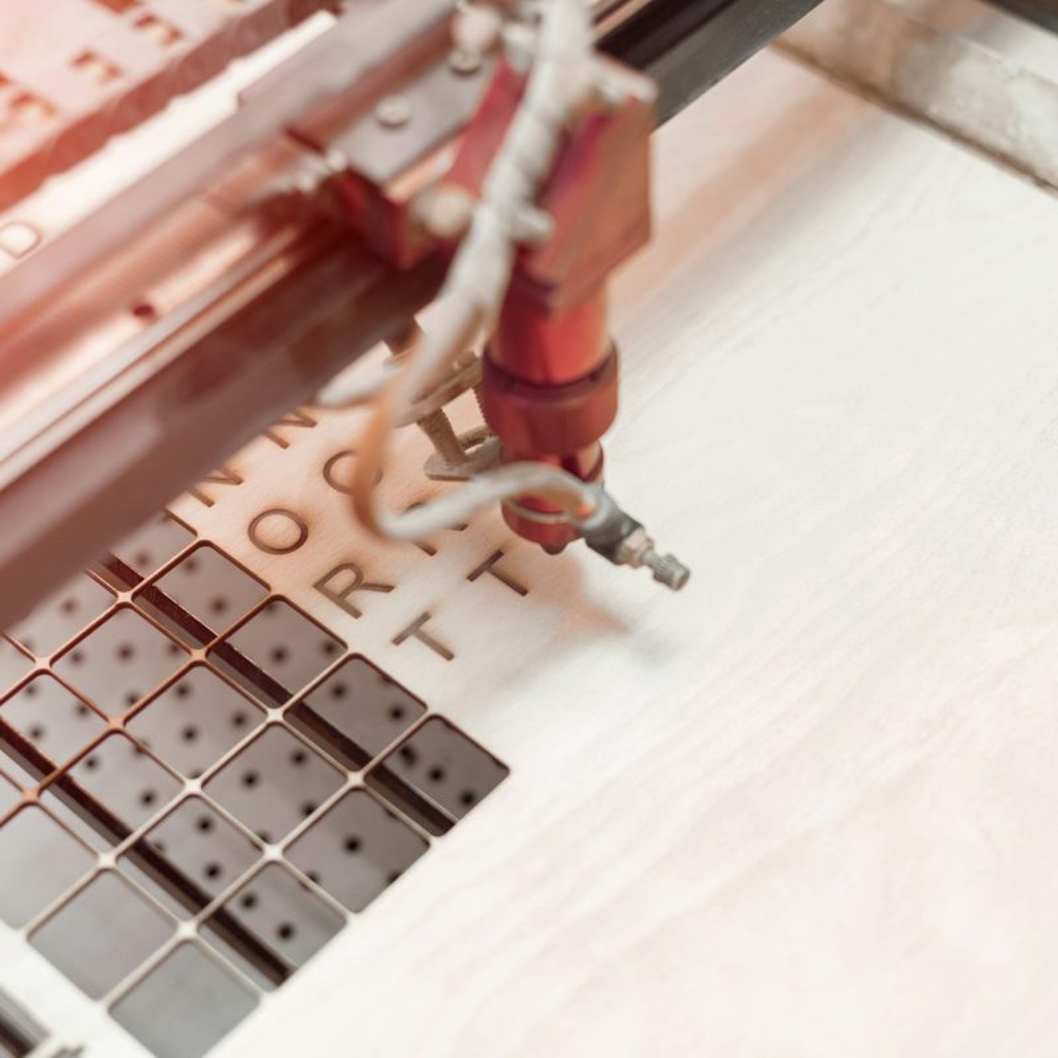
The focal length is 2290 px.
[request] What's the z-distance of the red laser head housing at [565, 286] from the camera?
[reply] ~60.2cm
